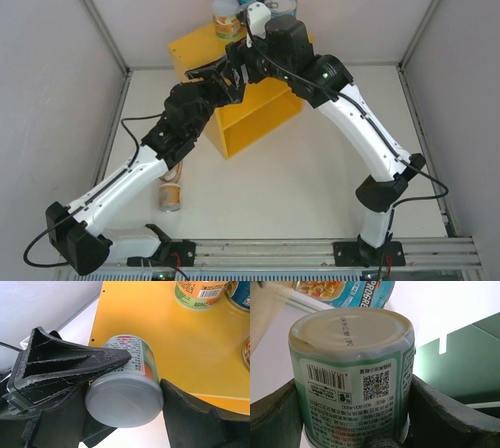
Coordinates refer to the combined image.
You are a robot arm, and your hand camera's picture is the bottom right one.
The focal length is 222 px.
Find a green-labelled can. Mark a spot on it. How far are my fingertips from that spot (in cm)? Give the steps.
Where the fingertips would meet: at (356, 380), depth: about 14.9 cm
Green-labelled can: at (350, 358), depth: about 8.8 cm
Ahead = object depth - fingertip depth = 8.8 - 14.9 = -6.1 cm
Right of the fingertips: about -0.2 cm
Down from the fingertips: about -1.6 cm
Straight-line distance = sqrt(ahead^2 + right^2 + down^2) = sqrt((-6.1)^2 + (-0.2)^2 + (-1.6)^2) = 6.3 cm
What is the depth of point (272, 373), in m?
0.75
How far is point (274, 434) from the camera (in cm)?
8.7
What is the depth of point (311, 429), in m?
0.12
